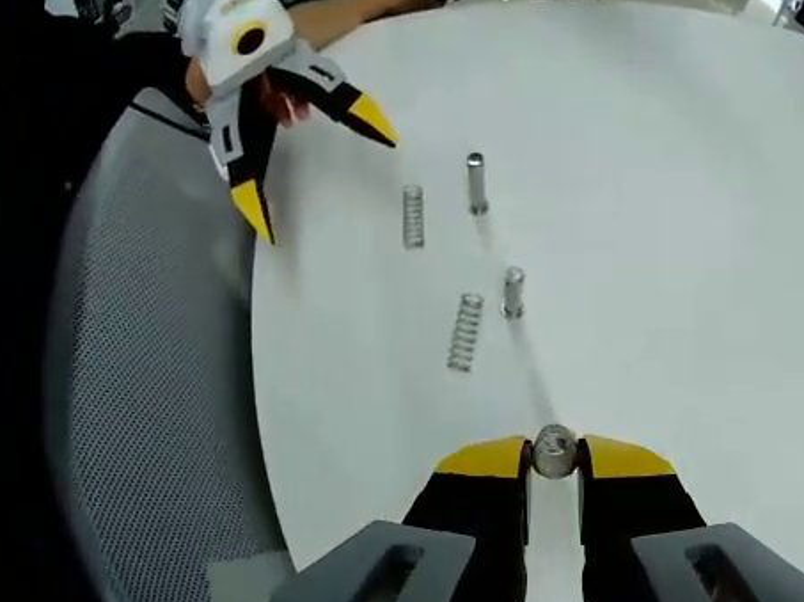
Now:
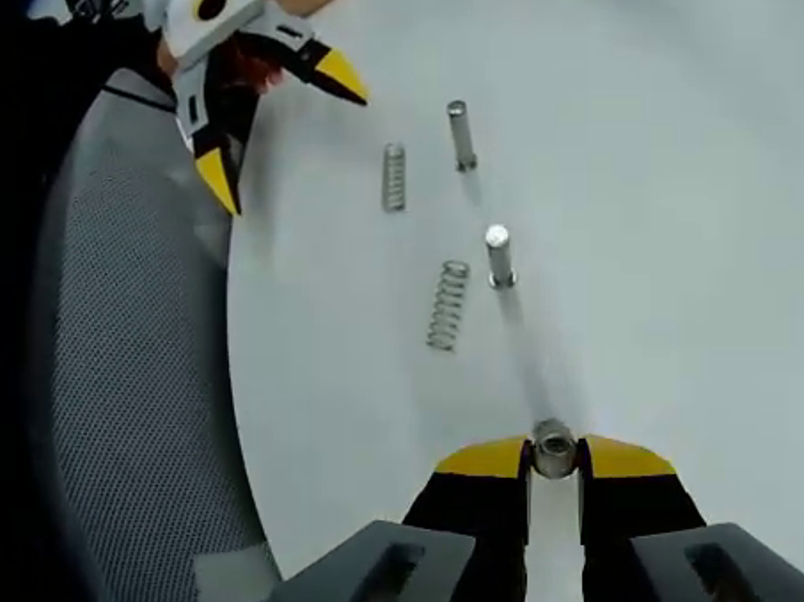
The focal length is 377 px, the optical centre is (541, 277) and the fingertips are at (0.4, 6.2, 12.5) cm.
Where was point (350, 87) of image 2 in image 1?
[380, 130]
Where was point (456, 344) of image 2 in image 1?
[472, 366]
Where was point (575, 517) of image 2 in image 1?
[575, 517]
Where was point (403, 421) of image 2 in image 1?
[423, 433]
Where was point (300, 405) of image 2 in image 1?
[325, 419]
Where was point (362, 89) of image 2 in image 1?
[391, 133]
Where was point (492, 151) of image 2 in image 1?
[503, 195]
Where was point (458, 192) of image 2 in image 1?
[472, 233]
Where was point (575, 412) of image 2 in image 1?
[575, 424]
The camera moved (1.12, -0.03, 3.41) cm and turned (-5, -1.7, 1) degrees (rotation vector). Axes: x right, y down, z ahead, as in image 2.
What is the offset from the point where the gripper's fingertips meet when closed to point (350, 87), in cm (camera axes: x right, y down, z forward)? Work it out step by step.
In image 1: (380, 130)
Lens distortion: too large to triangulate
Depth by eye ~ 20.4 cm
Right of the camera ~ -12.7 cm
Down from the camera ~ -12.5 cm
From the fingertips = (right, down, depth) - fingertips = (-12.7, -12.5, 20.4) - (0.4, 6.2, 12.5) = (-13.1, -18.7, 7.9) cm
Would closing now pinch that exact spot? no
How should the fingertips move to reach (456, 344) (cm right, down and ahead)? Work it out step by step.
In image 1: (472, 366)
Lens distortion: small
Corrected for the turn = (472, 366) rotated by (5, 1.7, -1) degrees = (486, 333)
Parallax in x = 486 - 456 = 30 px
Pixels from centre = 486 - 541 = -55 px
Depth = (focal length * move right - pixels from centre * move ahead) / parallax = (377 * 1.12 - (-55) * 3.41) / 30 = (422.24 - (-187.55)) / 30 = 609.79 / 30 = 20.3 cm
Right of the camera ~ -4.7 cm
Down from the camera ~ 3.8 cm
From the fingertips = (right, down, depth) - fingertips = (-4.7, 3.8, 20.3) - (0.4, 6.2, 12.5) = (-5.1, -2.4, 7.8) cm
Would closing now pinch that exact spot? no
